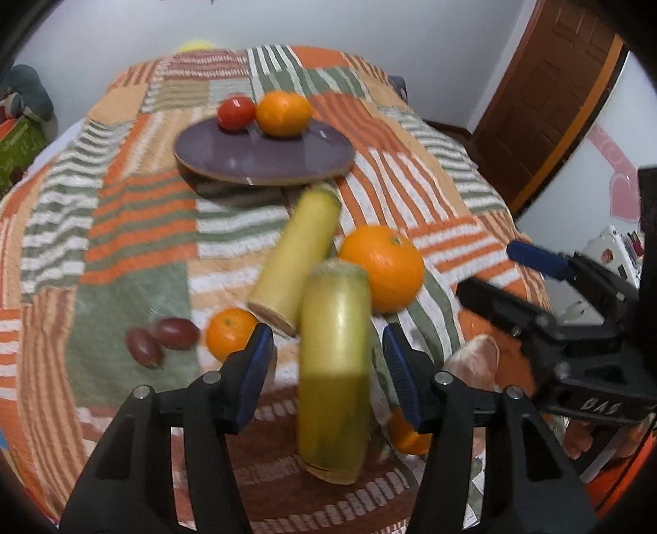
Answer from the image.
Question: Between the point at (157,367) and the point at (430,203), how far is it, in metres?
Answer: about 0.288m

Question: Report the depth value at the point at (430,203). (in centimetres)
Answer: about 25.7cm

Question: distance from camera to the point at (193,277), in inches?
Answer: about 6.1in

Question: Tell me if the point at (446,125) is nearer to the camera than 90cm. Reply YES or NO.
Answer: NO

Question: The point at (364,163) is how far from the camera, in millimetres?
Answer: about 257mm

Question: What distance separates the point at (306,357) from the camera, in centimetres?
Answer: about 11.7cm

